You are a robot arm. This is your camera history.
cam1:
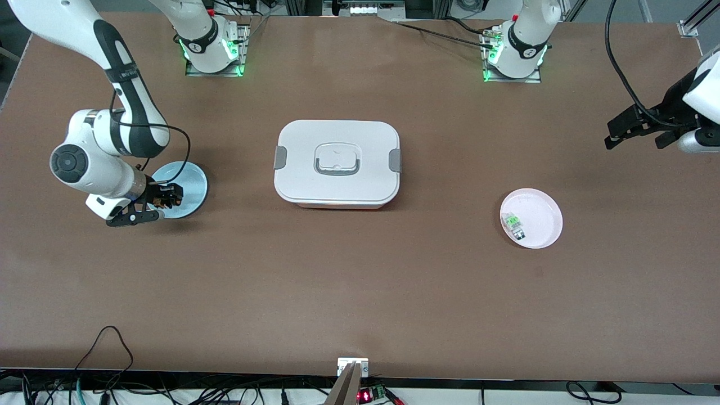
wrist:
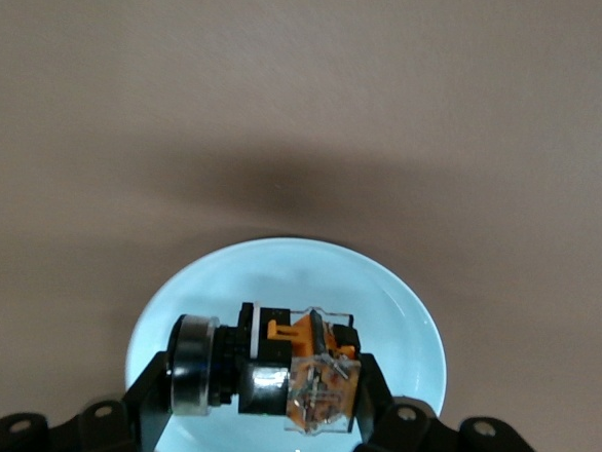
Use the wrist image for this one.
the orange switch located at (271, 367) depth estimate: 12.9 cm
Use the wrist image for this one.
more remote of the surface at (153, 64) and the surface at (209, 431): The surface at (209, 431)
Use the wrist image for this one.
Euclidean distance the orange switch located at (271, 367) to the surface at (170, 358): 3.5 cm
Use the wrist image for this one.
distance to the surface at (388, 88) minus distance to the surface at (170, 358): 7.2 cm
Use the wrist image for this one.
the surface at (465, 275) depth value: 23.3 cm
